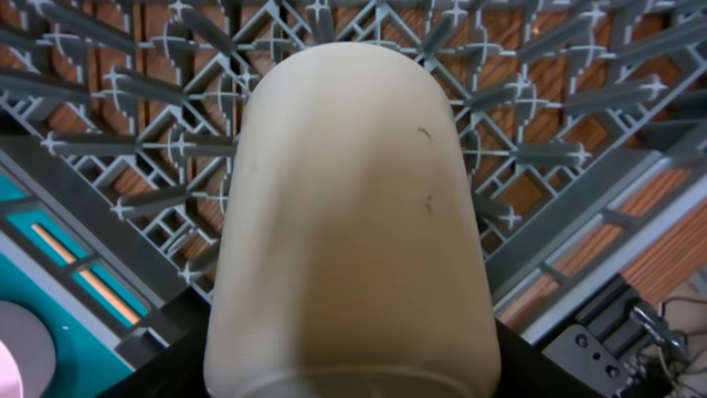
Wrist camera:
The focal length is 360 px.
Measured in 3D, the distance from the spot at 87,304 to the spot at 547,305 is 269 millimetres.
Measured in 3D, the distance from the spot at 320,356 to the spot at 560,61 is 301 millimetres.
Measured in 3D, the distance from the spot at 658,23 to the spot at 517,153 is 148 millimetres.
